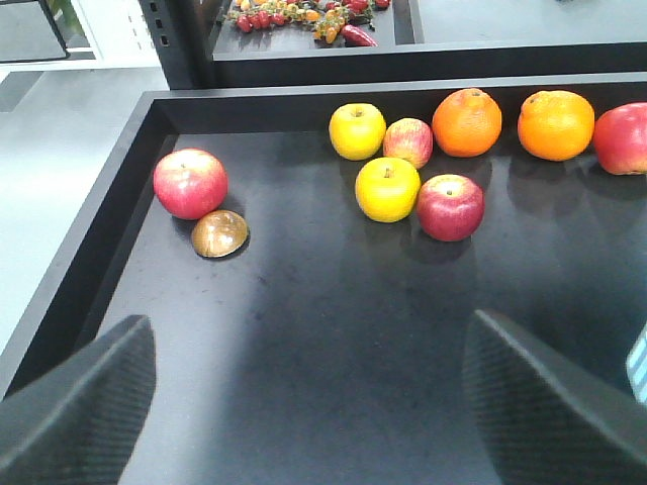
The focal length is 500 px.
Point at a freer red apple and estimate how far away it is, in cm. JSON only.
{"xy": [621, 128], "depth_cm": 62.1}
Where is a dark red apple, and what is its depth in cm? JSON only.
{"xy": [189, 177], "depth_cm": 62.0}
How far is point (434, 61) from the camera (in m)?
0.80
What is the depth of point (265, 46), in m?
0.98
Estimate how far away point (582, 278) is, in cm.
56.1
